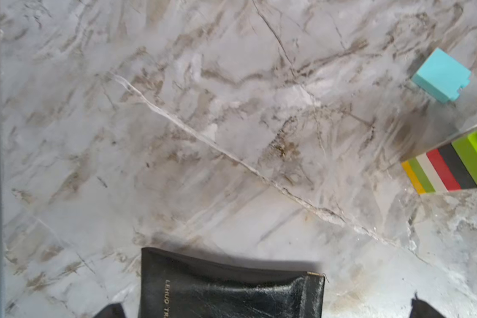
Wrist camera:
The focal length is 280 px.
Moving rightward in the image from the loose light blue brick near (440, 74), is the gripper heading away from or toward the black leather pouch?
away from
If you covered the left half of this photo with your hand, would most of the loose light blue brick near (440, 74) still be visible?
yes
